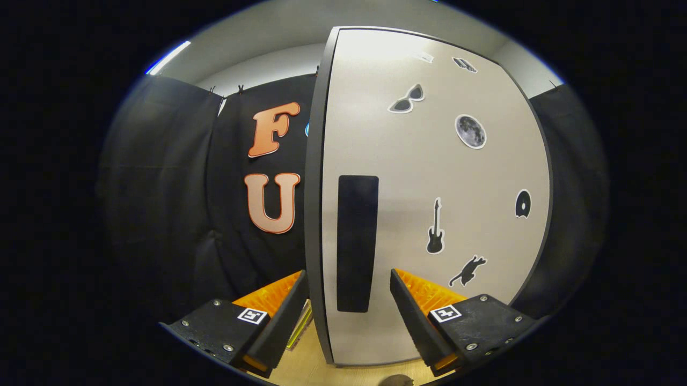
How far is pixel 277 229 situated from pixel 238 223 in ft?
0.756

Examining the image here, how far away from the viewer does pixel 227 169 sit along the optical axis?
2.354 feet

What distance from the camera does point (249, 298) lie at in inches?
3.29

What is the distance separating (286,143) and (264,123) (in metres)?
0.196

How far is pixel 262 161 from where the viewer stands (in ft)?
2.304

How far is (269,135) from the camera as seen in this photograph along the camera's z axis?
692 mm

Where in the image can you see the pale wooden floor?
[300, 370]

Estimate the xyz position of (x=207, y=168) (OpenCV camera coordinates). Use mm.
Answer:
(-736, -190, 693)

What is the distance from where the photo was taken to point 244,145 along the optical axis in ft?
2.324

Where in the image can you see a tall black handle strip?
[357, 244]

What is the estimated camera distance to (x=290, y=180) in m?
0.690

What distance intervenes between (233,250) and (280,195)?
0.436 m

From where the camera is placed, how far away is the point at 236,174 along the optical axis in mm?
718

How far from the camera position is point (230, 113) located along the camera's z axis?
2.318ft

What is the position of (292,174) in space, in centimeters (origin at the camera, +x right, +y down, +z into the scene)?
(-22.7, -12.0, 68.7)

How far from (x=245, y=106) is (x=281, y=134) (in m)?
0.362
